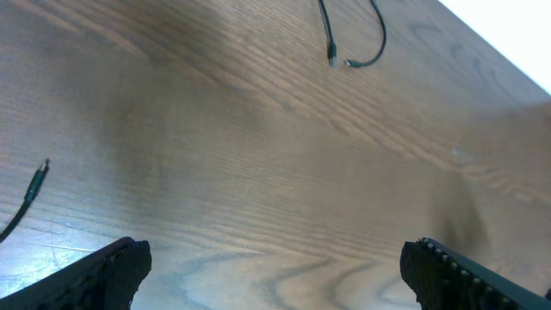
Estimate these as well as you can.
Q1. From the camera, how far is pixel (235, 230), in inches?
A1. 12.5

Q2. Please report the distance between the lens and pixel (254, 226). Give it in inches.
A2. 12.9

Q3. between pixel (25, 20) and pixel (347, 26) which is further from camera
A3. pixel (347, 26)

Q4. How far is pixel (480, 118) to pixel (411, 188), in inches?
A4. 11.5

